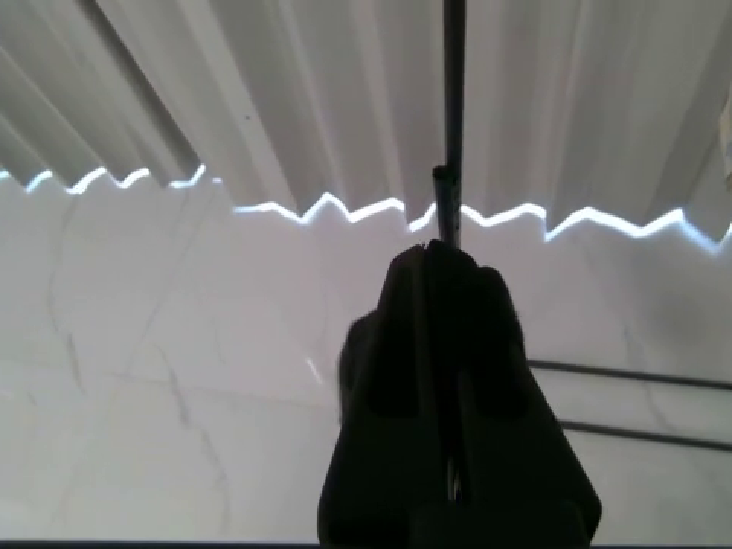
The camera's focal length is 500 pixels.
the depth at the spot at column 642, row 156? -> Close to 1.243 m.
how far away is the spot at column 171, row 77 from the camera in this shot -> 1.309 m, roughly.
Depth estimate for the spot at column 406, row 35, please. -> I'd say 1.114 m.
